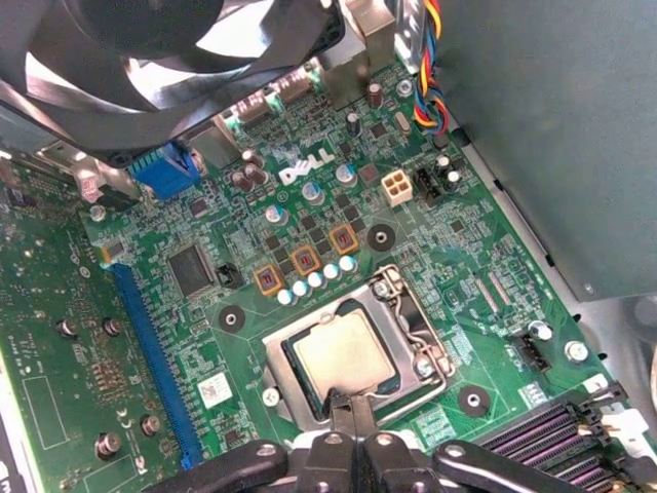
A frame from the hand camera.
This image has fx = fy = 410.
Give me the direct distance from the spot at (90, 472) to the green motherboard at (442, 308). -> Somewhere around 13.5cm.
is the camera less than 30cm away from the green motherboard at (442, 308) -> yep
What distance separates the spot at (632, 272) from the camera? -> Roughly 12.6cm.
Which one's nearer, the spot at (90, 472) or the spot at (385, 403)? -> The spot at (90, 472) is closest.
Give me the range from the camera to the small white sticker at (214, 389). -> 17.6cm from the camera.
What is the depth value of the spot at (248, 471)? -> The depth is 8.7cm.
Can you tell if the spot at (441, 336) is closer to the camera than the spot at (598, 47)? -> nope
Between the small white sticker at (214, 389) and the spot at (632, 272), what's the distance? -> About 16.3cm apart.
